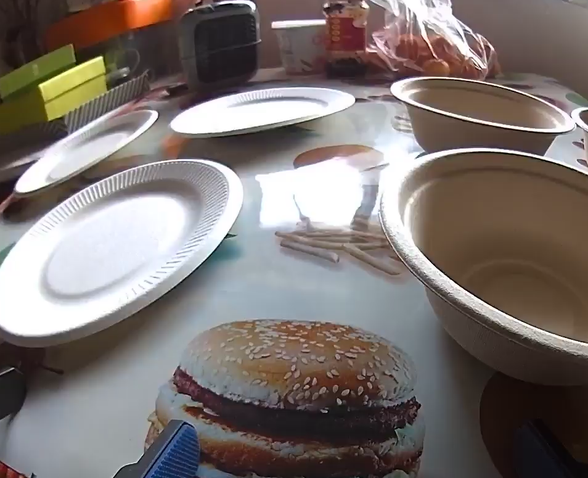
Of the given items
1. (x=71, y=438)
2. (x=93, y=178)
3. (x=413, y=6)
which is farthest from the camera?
(x=413, y=6)

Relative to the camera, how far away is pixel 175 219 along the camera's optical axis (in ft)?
0.73

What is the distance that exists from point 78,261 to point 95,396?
0.11m

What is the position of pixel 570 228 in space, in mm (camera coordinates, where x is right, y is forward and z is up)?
(130, 147, 11)

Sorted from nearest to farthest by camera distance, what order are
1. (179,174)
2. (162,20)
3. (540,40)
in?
(179,174), (540,40), (162,20)

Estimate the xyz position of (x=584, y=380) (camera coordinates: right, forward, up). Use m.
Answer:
(0.092, 0.089, -0.042)

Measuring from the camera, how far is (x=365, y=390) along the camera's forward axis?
118mm

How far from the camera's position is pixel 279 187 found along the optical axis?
241mm

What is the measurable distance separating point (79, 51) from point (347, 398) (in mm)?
865

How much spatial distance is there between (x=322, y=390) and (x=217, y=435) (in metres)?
0.04

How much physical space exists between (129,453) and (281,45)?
1.947 ft

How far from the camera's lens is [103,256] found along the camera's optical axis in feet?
0.67

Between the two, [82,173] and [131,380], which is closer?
[131,380]

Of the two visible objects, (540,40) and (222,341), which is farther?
(540,40)

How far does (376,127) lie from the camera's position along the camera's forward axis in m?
0.32

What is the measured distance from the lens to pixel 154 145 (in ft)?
1.17

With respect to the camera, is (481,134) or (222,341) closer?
(222,341)

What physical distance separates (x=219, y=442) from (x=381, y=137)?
10.23 inches

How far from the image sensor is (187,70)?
1.634ft

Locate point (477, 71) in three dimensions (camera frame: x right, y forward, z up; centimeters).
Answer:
(25.4, 47.6, 26.2)

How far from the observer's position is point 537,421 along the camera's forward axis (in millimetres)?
82

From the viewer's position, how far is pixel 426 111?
20.6 cm

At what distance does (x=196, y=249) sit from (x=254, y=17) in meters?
0.46
